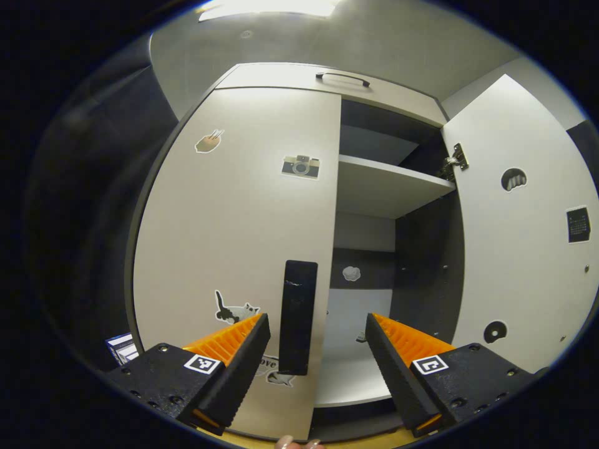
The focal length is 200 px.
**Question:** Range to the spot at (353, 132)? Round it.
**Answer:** 0.40m.

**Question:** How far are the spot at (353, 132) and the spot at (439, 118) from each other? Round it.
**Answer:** 0.21m.

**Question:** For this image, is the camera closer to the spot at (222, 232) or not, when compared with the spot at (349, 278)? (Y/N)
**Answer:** Y.

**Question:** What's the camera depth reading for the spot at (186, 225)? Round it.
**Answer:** 0.21m.

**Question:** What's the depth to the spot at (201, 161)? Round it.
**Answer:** 0.23m.

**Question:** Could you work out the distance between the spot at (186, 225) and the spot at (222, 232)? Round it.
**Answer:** 0.05m.

